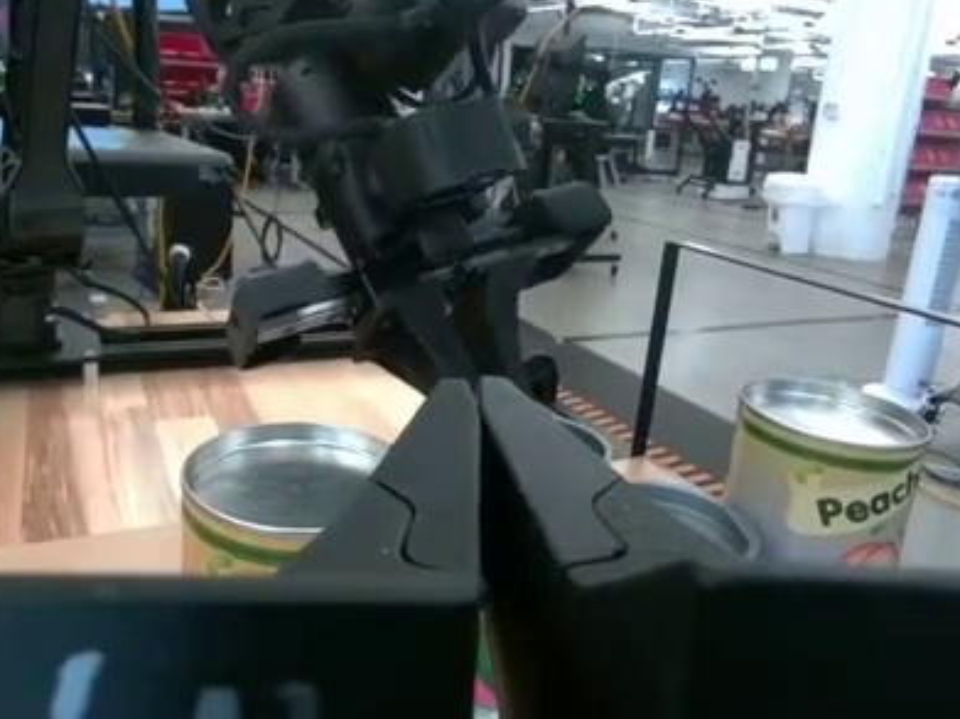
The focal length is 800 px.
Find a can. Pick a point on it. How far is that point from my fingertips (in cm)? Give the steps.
Where the fingertips would meet: pixel (466, 417), depth ≈ 10.9 cm
Can: pixel (831, 445), depth ≈ 28.7 cm
Ahead = object depth - fingertip depth = 28.7 - 10.9 = 17.8 cm
Right of the fingertips ≈ 14.9 cm
Down from the fingertips ≈ 4.1 cm
Straight-line distance = √(ahead² + right² + down²) = √(17.8² + 14.9² + 4.1²) = 23.6 cm
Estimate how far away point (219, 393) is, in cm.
66.6
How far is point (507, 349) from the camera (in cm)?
36.1
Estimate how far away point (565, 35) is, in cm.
459.8
